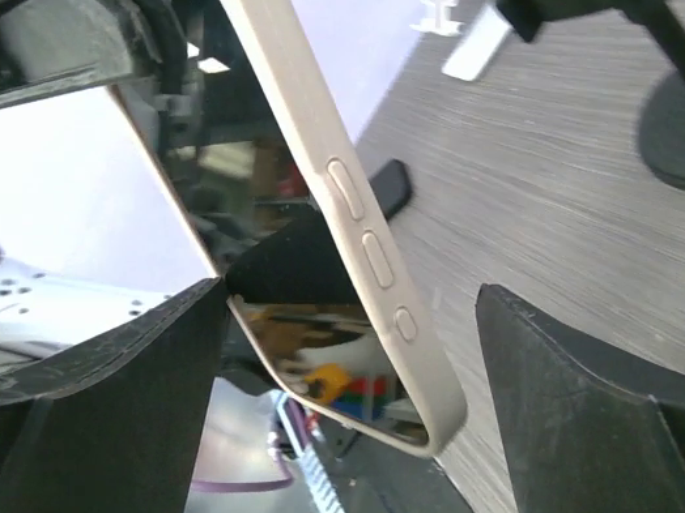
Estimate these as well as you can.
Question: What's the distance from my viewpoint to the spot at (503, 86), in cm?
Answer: 52.0cm

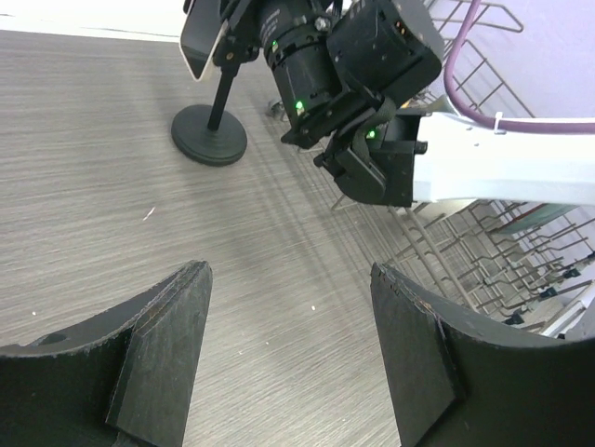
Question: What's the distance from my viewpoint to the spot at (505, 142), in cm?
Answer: 26.0cm

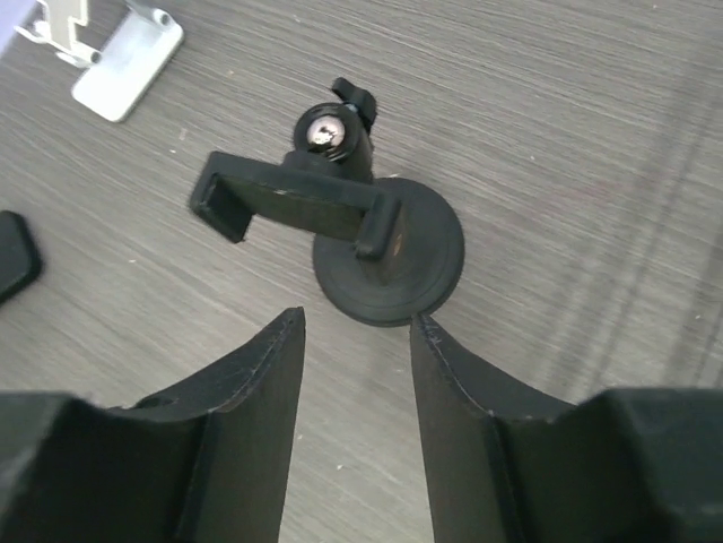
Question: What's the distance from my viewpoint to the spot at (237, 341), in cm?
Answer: 33.7cm

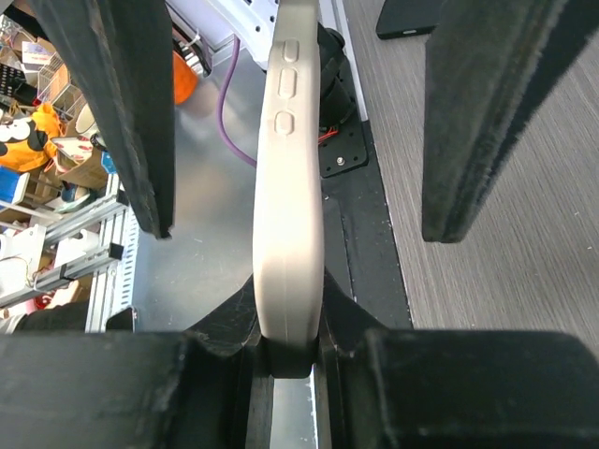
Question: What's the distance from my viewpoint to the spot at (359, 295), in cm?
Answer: 42.5cm

